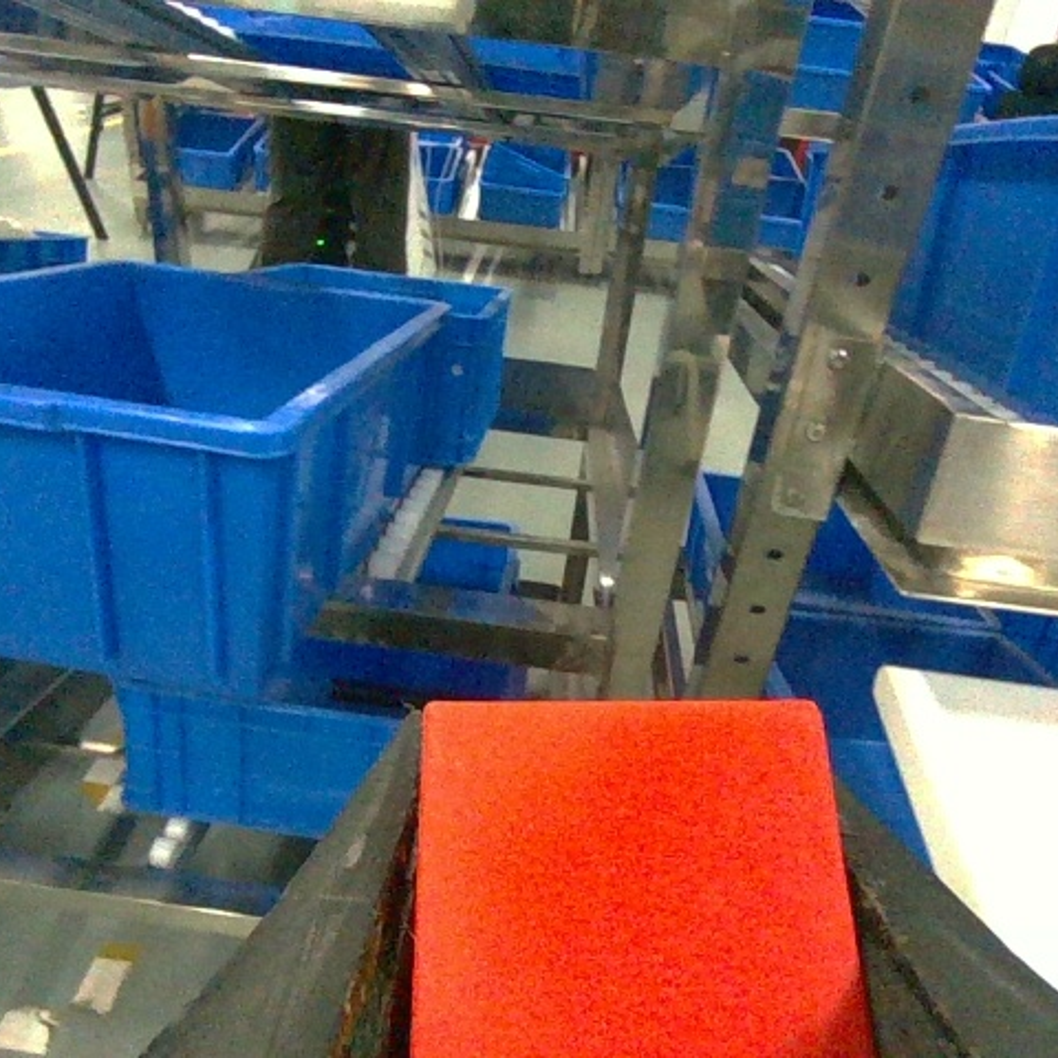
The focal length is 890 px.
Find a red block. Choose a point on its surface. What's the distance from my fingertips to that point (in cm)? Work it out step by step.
Where the fingertips would meet: at (596, 749), depth ≈ 10.1 cm
Red block: at (635, 891), depth ≈ 7.1 cm
Ahead = object depth - fingertip depth = 7.1 - 10.1 = -3.0 cm
Right of the fingertips ≈ 0.0 cm
Down from the fingertips ≈ 0.5 cm
Total distance = √(ahead² + right² + down²) = √((-3.0)² + 0.0² + 0.5²) = 3.0 cm
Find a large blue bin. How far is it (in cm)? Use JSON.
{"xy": [120, 472], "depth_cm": 45.3}
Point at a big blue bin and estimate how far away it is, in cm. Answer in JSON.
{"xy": [468, 347], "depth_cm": 91.2}
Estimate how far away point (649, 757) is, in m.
0.07
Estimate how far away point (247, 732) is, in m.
0.93
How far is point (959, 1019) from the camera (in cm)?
6.4
